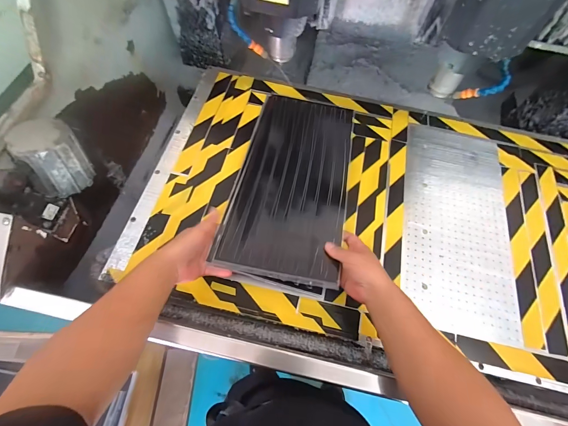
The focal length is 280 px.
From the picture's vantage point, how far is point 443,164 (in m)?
0.65

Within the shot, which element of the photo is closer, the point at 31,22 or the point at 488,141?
the point at 31,22

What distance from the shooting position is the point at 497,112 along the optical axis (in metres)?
1.04

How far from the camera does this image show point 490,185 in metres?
0.63

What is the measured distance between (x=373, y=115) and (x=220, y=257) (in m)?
0.52

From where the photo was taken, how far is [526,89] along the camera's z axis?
99.5 centimetres

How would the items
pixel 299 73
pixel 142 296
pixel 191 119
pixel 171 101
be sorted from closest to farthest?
pixel 142 296
pixel 191 119
pixel 171 101
pixel 299 73

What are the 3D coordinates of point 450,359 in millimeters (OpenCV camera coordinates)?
(204, 180, 337)

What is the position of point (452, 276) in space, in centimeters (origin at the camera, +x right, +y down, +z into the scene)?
(33.0, 12.4, 53.7)

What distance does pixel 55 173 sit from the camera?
20.05 inches

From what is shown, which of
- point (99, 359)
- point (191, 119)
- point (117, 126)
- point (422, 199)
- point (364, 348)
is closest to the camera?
point (99, 359)

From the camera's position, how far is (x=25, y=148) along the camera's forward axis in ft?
1.52

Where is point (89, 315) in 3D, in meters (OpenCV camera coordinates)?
(-0.226, 0.120, 0.327)

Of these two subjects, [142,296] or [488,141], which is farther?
[488,141]

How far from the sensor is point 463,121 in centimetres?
72.6

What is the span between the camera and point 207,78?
0.74 m

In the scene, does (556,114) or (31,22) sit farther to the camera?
(556,114)

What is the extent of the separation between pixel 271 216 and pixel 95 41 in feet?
1.91

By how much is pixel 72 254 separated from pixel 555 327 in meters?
0.94

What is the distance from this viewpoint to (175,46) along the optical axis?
2.881 feet

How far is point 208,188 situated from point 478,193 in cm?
60.6

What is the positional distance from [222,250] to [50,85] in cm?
47.9

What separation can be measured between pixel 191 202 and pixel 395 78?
756 mm
